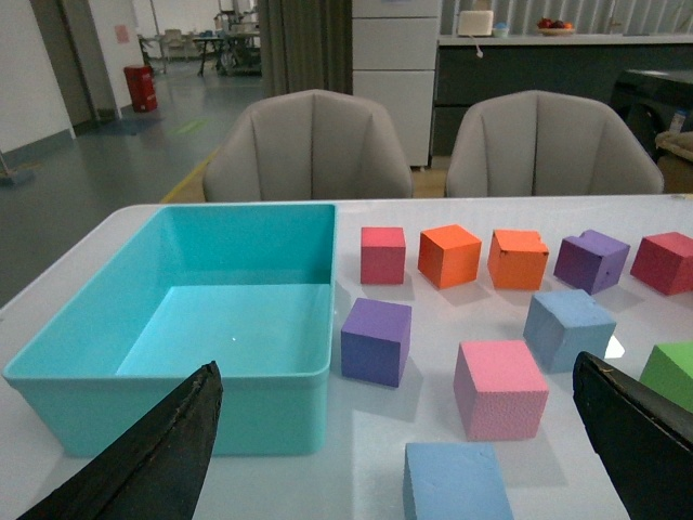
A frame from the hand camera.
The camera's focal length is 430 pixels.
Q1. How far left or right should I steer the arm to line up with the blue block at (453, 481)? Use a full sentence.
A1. Laterally, the blue block at (453, 481) lies away from the gripper tips by 6.0 cm to the right.

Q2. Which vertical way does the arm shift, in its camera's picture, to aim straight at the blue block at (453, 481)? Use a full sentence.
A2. Seen from the hand camera, aiming at the blue block at (453, 481) calls for a shift down.

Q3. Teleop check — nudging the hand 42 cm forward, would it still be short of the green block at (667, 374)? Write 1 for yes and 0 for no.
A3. 0

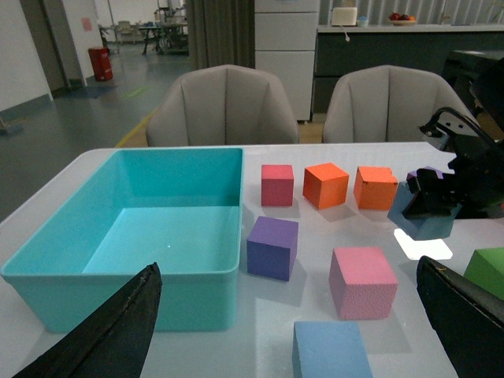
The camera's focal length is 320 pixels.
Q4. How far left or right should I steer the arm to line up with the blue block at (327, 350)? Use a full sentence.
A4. Laterally, the blue block at (327, 350) lies away from the gripper tips by 5.9 cm to the right.

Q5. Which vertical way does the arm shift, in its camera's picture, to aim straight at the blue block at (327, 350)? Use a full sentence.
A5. Seen from the hand camera, aiming at the blue block at (327, 350) calls for a shift down.

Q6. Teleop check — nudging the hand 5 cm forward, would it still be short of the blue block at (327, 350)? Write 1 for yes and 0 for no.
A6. 1

